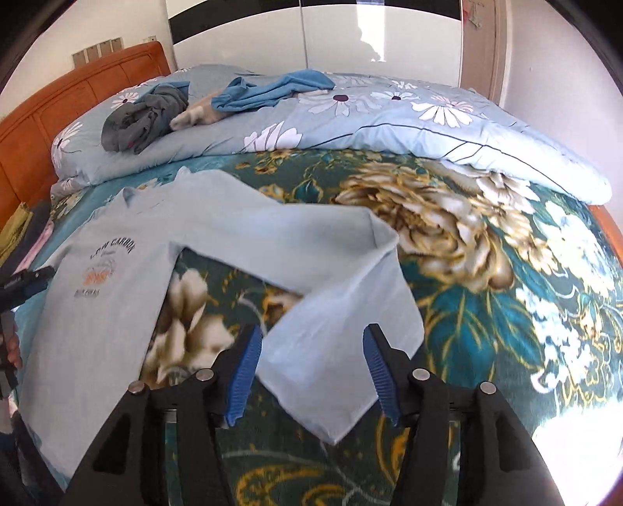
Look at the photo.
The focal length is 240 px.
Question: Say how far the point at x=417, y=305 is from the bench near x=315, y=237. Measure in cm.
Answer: Not in this picture

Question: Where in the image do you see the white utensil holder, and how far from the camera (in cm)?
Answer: Can't see any white utensil holder

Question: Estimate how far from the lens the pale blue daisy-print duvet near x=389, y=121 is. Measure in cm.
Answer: 31.7

